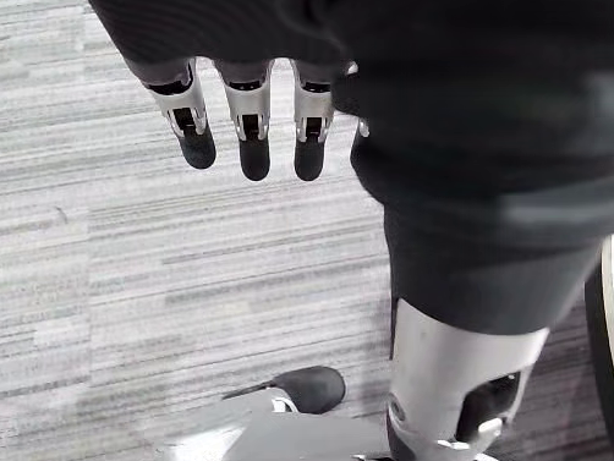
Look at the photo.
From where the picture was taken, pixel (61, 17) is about 81 cm away.
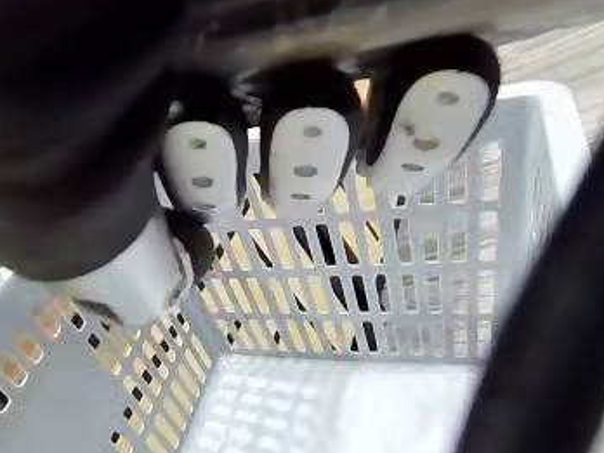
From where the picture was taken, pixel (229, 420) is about 34 cm away.
